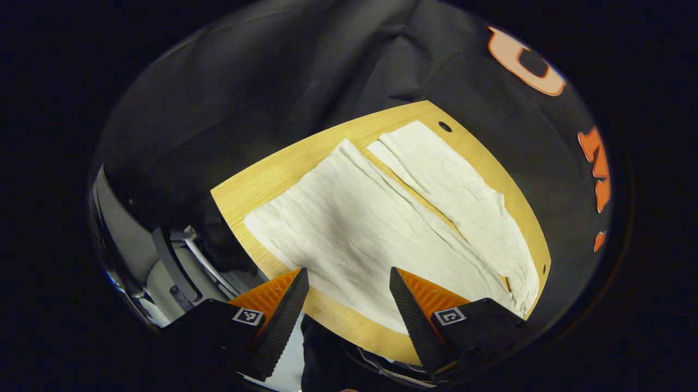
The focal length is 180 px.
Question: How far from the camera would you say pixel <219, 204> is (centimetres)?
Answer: Somewhere near 19.9 centimetres.

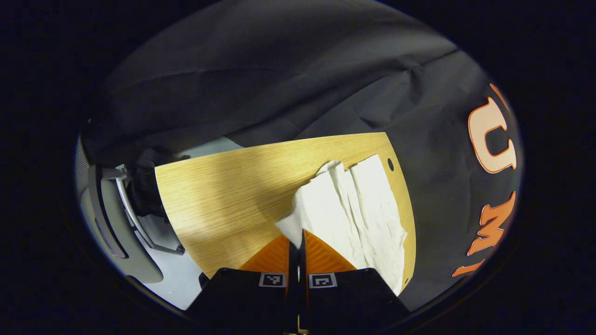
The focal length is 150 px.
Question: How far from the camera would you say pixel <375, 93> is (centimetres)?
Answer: Somewhere near 43.8 centimetres.

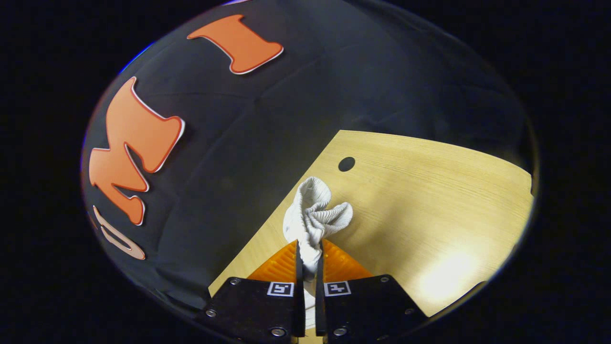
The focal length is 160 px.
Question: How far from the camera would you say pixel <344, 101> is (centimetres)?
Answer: Somewhere near 44.4 centimetres.

